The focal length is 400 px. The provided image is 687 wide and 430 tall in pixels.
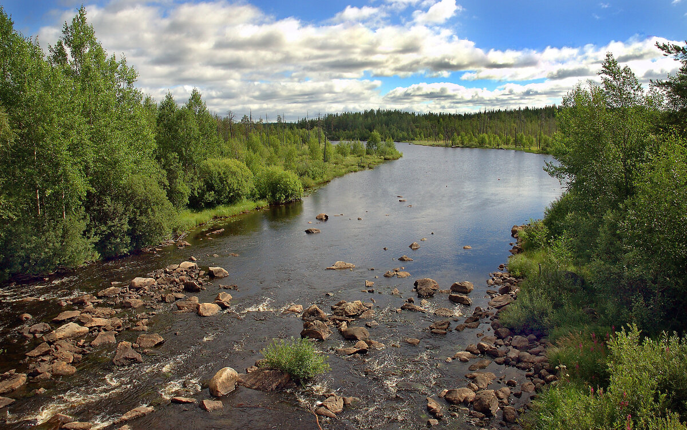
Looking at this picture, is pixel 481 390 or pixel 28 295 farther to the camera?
pixel 28 295

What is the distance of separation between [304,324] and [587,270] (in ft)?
45.6

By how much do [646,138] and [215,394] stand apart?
20.0 metres

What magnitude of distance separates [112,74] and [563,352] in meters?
38.8

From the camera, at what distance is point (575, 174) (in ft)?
71.3

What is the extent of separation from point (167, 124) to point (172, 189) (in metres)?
8.65

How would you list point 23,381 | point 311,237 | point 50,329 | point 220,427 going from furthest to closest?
point 311,237, point 50,329, point 23,381, point 220,427

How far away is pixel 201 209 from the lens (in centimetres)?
4706

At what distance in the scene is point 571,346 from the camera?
1424cm

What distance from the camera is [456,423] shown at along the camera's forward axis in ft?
40.4

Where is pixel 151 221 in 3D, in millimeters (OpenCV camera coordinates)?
(-15844, 568, 32844)

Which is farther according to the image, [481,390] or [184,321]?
[184,321]

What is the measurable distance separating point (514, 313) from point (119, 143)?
99.2 feet

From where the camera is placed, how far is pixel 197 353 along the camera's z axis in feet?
55.5

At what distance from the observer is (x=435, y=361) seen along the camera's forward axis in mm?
16062

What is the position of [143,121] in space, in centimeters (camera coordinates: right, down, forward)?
(-1795, -840, 3572)

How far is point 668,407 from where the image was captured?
9227mm

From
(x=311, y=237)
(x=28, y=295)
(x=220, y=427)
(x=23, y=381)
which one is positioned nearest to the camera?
(x=220, y=427)

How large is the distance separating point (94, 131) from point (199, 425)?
83.5 ft

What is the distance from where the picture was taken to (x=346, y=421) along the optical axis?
41.6ft

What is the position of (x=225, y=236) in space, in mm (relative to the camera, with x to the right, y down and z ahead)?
(-11188, 2014, 37750)

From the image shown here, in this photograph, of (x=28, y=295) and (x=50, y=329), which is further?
(x=28, y=295)

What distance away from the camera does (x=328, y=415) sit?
12.9 metres
